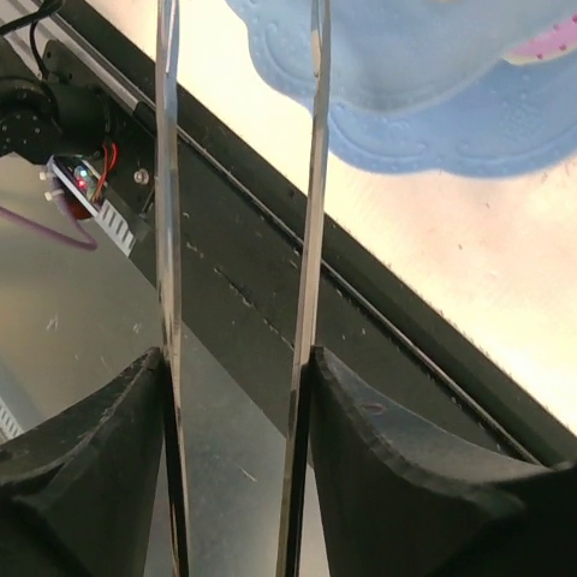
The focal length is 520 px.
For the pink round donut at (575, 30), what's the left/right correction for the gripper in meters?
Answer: It's 0.159m to the right.
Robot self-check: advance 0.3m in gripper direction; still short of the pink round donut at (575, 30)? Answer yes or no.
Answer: No
